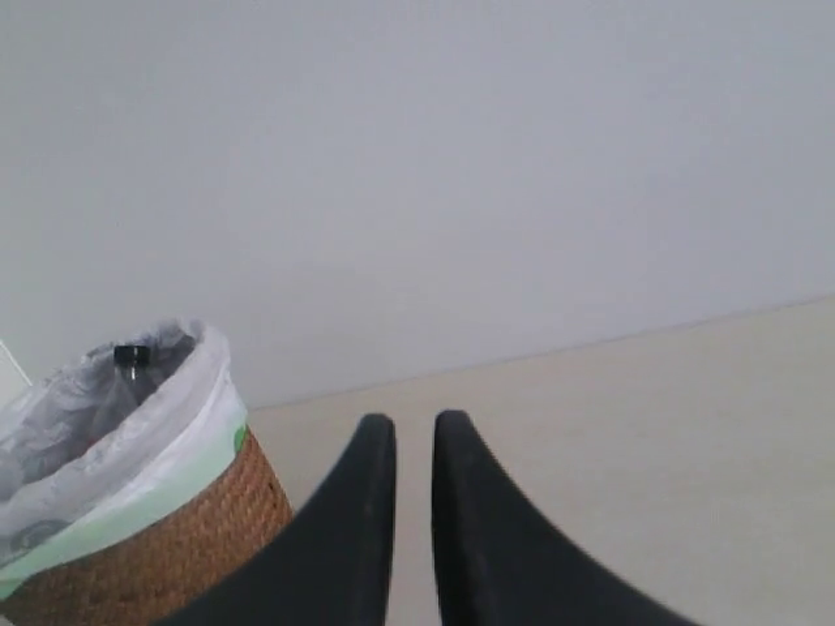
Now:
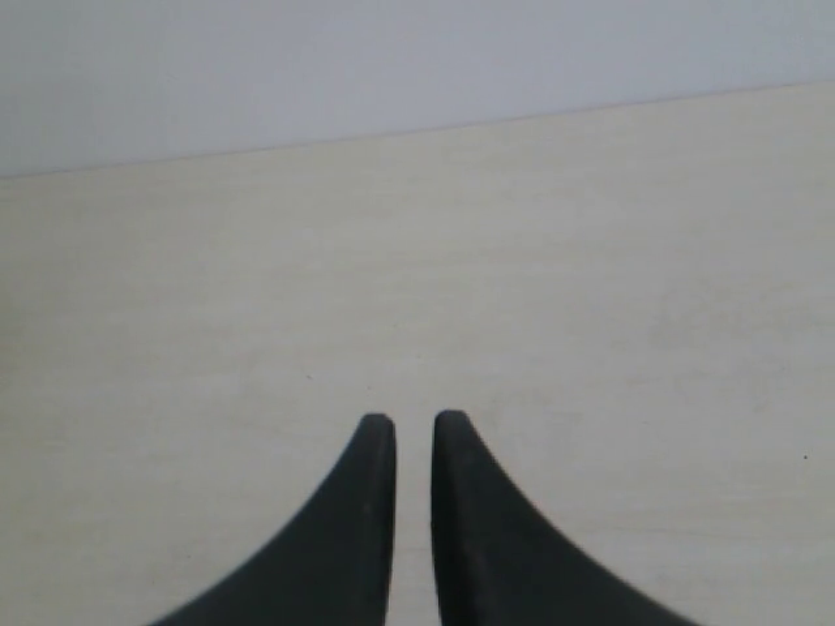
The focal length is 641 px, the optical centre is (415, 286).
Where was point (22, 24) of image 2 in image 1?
[331, 291]
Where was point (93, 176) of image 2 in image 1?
[382, 397]
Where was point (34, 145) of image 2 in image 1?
[338, 375]
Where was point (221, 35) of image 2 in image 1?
[476, 280]
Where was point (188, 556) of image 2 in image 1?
out of view
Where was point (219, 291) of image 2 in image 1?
hidden
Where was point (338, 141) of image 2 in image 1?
[581, 350]
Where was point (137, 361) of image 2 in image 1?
hidden
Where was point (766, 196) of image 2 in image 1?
out of view
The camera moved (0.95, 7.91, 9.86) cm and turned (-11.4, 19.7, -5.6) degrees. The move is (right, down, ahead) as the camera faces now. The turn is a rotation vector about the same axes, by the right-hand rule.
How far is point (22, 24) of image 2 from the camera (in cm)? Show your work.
Match in image 1: (331, 291)
Lens distortion: small
Corrected for the turn = (331, 291) rotated by (11.4, -19.7, 5.6) degrees = (88, 132)
Parallax in y = 132 - 24 = 108 px
Pixels from centre = 132 - 286 = -154 px
Depth = (focal length · move down - pixels from centre · move ahead) / parallax = (641 · 7.91 - (-154) · 9.86) / 108 = (5070.31 - (-1518.44)) / 108 = 6588.75 / 108 = 61.0 cm
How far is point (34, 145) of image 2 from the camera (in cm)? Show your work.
Match in image 1: (338, 375)
Lens distortion: small
Corrected for the turn = (338, 375) rotated by (11.4, -19.7, 5.6) degrees = (93, 228)
Parallax in y = 228 - 145 = 83 px
Pixels from centre = 228 - 286 = -58 px
Depth = (focal length · move down - pixels from centre · move ahead) / parallax = (641 · 7.91 - (-58) · 9.86) / 83 = (5070.31 - (-571.88)) / 83 = 5642.19 / 83 = 68.0 cm
